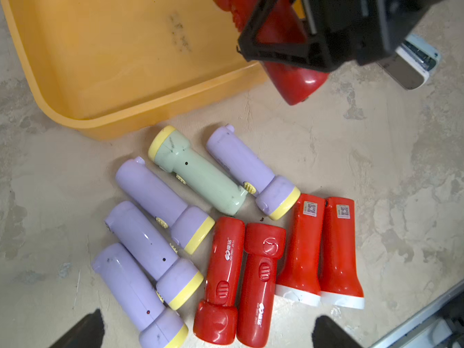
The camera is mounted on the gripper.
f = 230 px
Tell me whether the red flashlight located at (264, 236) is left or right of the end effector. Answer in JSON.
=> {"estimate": "right"}
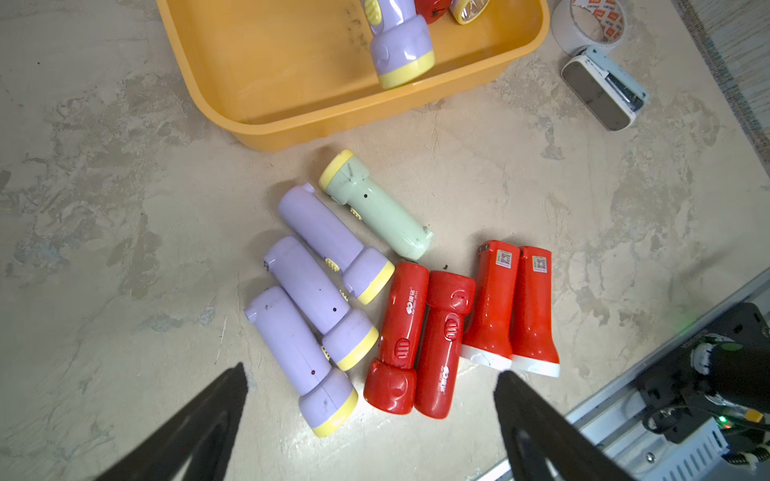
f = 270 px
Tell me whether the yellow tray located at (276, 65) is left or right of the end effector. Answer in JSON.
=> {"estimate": "left"}
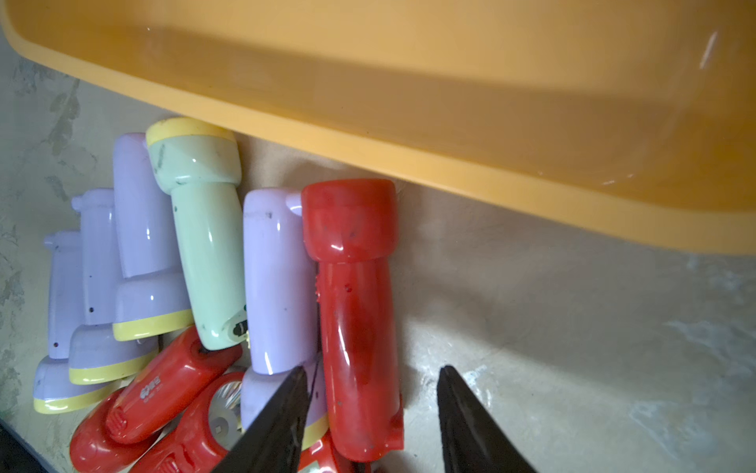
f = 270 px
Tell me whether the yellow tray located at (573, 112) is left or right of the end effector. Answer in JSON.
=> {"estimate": "right"}
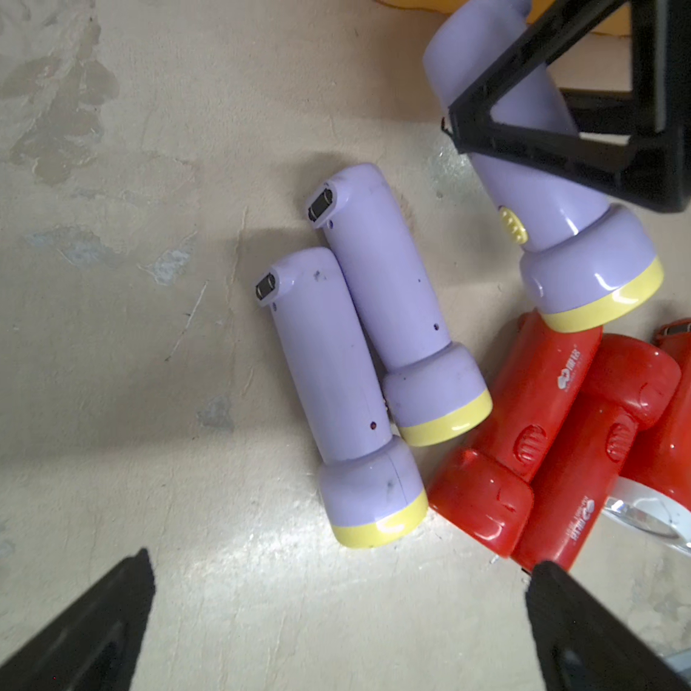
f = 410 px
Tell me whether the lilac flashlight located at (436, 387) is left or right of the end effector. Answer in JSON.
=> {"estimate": "right"}
